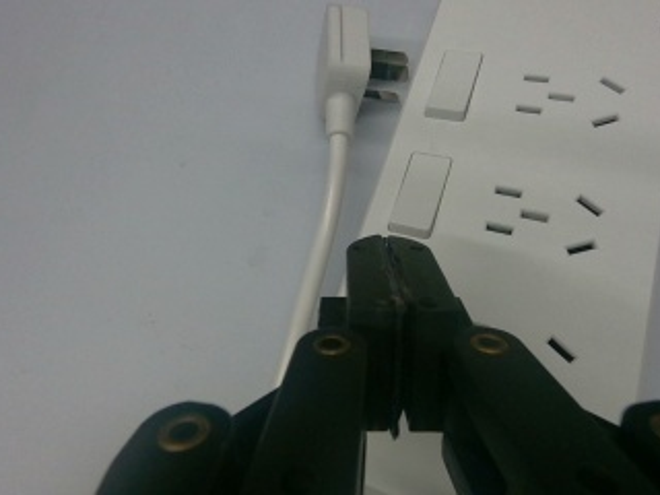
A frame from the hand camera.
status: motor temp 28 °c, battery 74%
how far the white plug at [341, 52] from the surface at [502, 118]
2.5 inches
distance from camera to the white plug at [341, 52]?
6.5 inches
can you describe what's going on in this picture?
a black gripper with its jaws closed is in front of a white power strip with slotted outlets and switches. a white plug with metal prongs and a cord lies beside the strip, not plugged in. it's all on a plain, pale surface.
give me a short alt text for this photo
black gripper over a white power strip and unplugged cord
I'd like to know the distance between the surface at [570, 21] and the rocker switch at [419, 192].
3.3 inches
In this photo, does the rocker switch at [419, 192] lie less than 2.4 inches from the point the shot was taken from? Reply YES or NO.
NO
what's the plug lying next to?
the plug is lying next to the white power strip.
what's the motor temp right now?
28 °c
